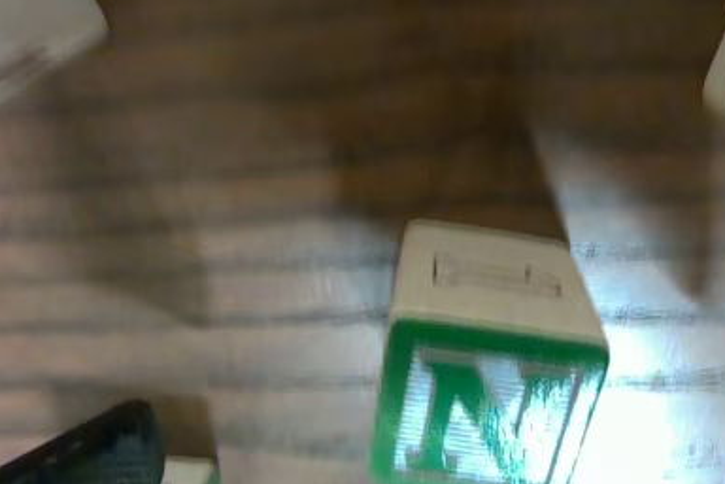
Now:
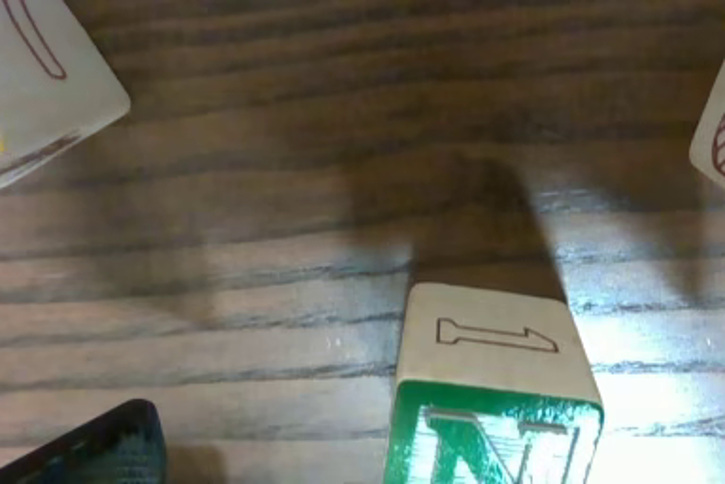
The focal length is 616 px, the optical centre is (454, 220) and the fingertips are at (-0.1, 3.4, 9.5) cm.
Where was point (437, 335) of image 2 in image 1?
[433, 275]
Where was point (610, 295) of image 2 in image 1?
[615, 239]
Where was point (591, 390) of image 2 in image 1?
[596, 335]
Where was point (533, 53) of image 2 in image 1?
out of view
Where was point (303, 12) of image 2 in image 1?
out of view
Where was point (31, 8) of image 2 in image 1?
out of view
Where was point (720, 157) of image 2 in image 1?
out of view
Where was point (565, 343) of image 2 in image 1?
[568, 286]
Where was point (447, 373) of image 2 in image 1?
[443, 317]
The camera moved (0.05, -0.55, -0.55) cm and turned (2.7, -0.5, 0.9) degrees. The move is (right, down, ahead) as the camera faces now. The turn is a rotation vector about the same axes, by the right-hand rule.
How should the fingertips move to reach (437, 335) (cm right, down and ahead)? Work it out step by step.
Match in image 1: (433, 275)
Lens distortion: small
Without the rotation = (433, 275) rotated by (-2.7, 0.5, -0.9) degrees = (439, 305)
Disparity in y = 305 − 335 = -30 px
Pixels from centre = 305 − 220 = 85 px
Depth = (focal length × move down − pixels from centre × move ahead) / disparity = (616 × (-0.55) − 85 × (-0.55)) / (-30) = (-338.8 − (-46.75)) / (-30) = -292.05 / (-30) = 9.7 cm
Right of the camera = (x − centre x) × depth / focal length = (437 − 454) × 9.7 / 616 = -0.3 cm
Down from the camera = (y − centre y) × depth / focal length = (335 − 220) × 9.7 / 616 = 1.8 cm
Offset = (right, down, depth) − fingertips = (-0.3, 1.8, 9.7) − (-0.1, 3.4, 9.5) = (-0.2, -1.6, 0.2) cm
Between the fingers? maybe
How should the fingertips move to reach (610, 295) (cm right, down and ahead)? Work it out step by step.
Match in image 1: (615, 239)
Lens distortion: small
Without the rotation = (615, 239) rotated by (-2.7, 0.5, -0.9) degrees = (622, 266)
Disparity in y = 266 − 295 = -29 px
Pixels from centre = 266 − 220 = 46 px
Depth = (focal length × move down − pixels from centre × move ahead) / disparity = (616 × (-0.55) − 46 × (-0.55)) / (-29) = (-338.8 − (-25.3)) / (-29) = -313.5 / (-29) = 10.8 cm
Right of the camera = (x − centre x) × depth / focal length = (610 − 454) × 10.8 / 616 = 2.7 cm
Down from the camera = (y − centre y) × depth / focal length = (295 − 220) × 10.8 / 616 = 1.3 cm
Offset = (right, down, depth) − fingertips = (2.7, 1.3, 10.8) − (-0.1, 3.4, 9.5) = (2.8, -2.1, 1.3) cm
Between the fingers? no
